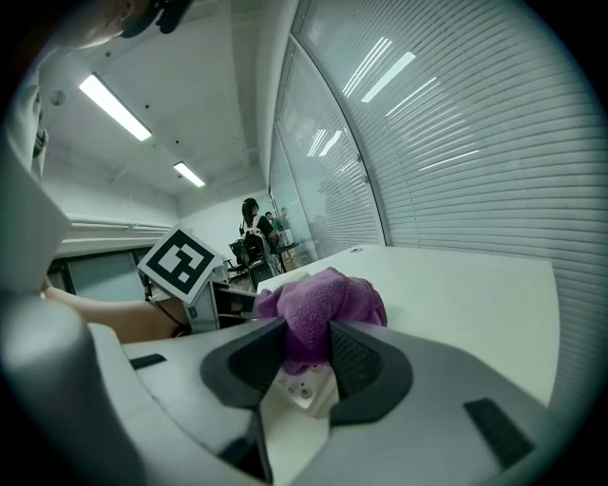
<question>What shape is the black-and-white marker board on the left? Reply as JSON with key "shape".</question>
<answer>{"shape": "square"}</answer>
<question>From the camera, how far is the purple cloth located at (321,302)? (in mm) Format: JSON</question>
<answer>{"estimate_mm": 100}</answer>
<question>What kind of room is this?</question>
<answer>It's an indoor office or lab-type room with white walls and blinds along a glass partition.</answer>
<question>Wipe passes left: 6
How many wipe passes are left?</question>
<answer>6 passes</answer>
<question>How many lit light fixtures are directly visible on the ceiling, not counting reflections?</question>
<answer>Two</answer>
